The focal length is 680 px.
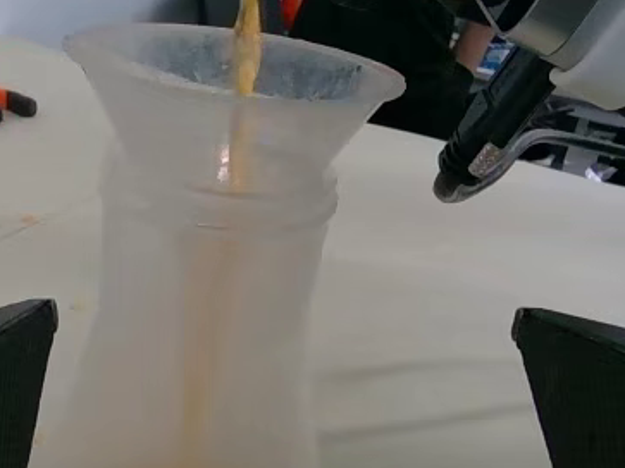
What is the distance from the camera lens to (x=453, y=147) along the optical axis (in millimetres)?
174

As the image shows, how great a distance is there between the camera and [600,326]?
9.1 centimetres

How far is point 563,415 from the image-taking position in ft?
0.296

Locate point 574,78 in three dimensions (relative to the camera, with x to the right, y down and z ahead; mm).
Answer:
(44, -27, 123)

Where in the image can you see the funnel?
(135,61)

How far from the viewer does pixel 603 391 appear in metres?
0.082

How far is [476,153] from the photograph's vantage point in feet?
0.549

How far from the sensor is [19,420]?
0.078 m

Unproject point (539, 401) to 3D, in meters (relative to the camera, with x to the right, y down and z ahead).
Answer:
(0.032, 0.024, 0.099)

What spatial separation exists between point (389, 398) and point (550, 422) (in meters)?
0.211

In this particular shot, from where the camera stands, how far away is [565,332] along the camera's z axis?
92 millimetres

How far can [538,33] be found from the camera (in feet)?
0.404
